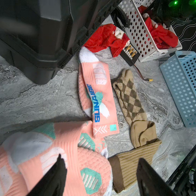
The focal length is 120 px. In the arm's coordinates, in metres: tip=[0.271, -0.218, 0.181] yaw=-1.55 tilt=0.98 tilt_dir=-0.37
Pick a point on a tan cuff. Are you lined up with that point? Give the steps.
Tan cuff: pixel (129, 167)
Going straight down, the gripper lands at: (60, 157)
Error right in the picture ≈ 0.168 m
Error up in the picture ≈ -0.021 m
Picture right, in the arm's axes = (cos(yaw), sin(yaw)) = (cos(-1.55), sin(-1.55)) = (0.021, -1.000)
Picture up, in the arm's axes = (-sin(yaw), cos(yaw)) = (1.000, 0.021)
Move = error right * picture right + error up * picture up = 0.168 * (0.021, -1.000) + (-0.021) * (1.000, 0.021) = (-0.017, -0.168) m
Target = tip + move = (0.271, -0.218) + (-0.017, -0.168) = (0.254, -0.386) m
Distance to move = sqrt((-0.017)^2 + (-0.168)^2) = 0.169 m
Lined up (within 0.02 m)? 0.169 >= 0.02, so no
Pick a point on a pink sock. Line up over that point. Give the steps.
Pink sock: pixel (89, 174)
Going straight down, the gripper lands at: (60, 157)
Error right in the picture ≈ 0.053 m
Error up in the picture ≈ -0.027 m
Picture right, in the arm's axes = (cos(yaw), sin(yaw)) = (cos(-1.55), sin(-1.55)) = (0.021, -1.000)
Picture up, in the arm's axes = (-sin(yaw), cos(yaw)) = (1.000, 0.021)
Move = error right * picture right + error up * picture up = 0.053 * (0.021, -1.000) + (-0.027) * (1.000, 0.021) = (-0.026, -0.054) m
Target = tip + move = (0.271, -0.218) + (-0.026, -0.054) = (0.245, -0.272) m
Distance to move = sqrt((-0.026)^2 + (-0.054)^2) = 0.060 m
Already lined up (within 0.02 m)? 0.060 >= 0.02, so no
